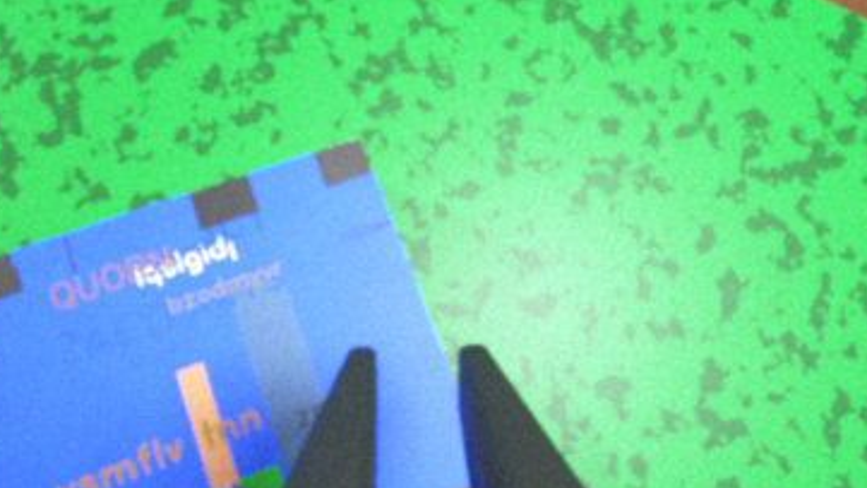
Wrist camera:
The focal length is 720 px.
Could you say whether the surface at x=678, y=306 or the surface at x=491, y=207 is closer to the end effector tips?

The surface at x=491, y=207

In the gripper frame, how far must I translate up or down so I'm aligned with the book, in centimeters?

Down 3.4 centimetres

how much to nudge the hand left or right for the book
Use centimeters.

Left 7.7 centimetres

